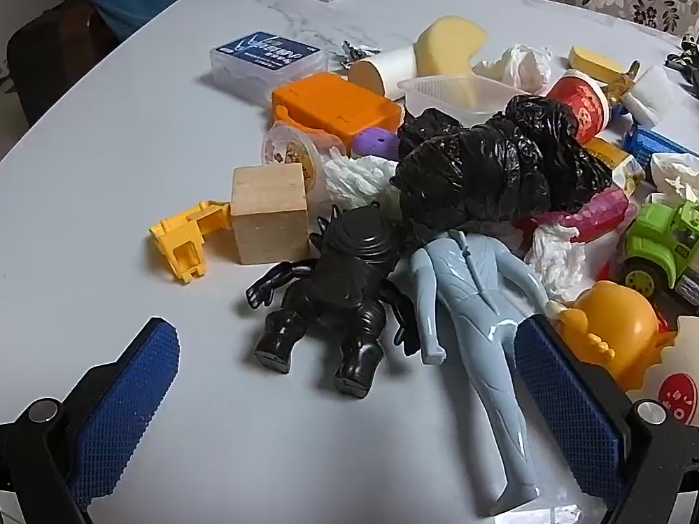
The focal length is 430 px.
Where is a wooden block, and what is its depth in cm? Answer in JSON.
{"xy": [269, 195], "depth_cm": 21.0}
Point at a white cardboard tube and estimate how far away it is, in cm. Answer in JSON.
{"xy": [382, 72], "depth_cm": 31.3}
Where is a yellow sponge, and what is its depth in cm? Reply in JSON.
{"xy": [448, 43], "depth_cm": 32.7}
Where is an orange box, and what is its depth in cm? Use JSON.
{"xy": [328, 103], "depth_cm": 30.2}
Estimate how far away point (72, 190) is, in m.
0.270
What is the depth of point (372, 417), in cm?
17.3
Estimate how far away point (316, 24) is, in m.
0.498
